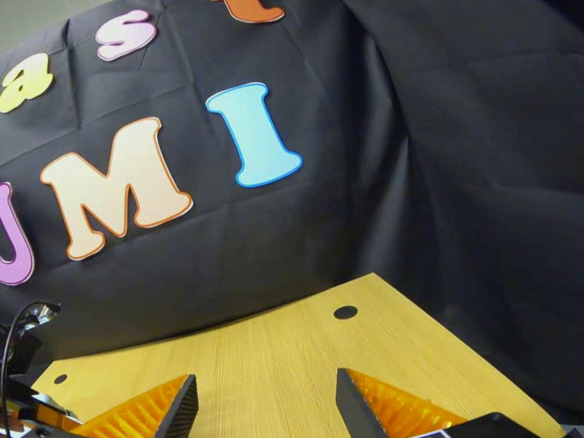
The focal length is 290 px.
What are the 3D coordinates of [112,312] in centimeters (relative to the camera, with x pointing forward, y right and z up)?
(62.6, -48.7, -27.7)

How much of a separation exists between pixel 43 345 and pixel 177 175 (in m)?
0.789

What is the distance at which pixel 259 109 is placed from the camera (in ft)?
2.232

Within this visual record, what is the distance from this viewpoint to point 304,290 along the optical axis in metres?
0.757

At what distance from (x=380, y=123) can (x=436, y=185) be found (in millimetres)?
249

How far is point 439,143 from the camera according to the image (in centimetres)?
67.7

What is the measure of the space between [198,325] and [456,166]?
84.8 centimetres

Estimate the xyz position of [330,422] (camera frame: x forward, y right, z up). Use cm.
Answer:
(32.7, 7.0, -34.3)

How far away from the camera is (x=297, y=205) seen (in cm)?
71.8

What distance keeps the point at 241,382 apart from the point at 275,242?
1.279ft

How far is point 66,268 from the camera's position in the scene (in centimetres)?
57.7

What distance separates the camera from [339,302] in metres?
0.690

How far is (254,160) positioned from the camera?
68.7 centimetres

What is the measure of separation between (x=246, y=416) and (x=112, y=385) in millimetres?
393

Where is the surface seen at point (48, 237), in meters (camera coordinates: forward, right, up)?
(0.558, -0.646, -0.028)

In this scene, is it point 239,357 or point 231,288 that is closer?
point 239,357

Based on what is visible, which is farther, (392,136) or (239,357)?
(392,136)

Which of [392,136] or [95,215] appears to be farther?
[392,136]

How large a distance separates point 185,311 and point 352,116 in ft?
2.448

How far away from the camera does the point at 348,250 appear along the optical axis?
774mm

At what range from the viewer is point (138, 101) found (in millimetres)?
624
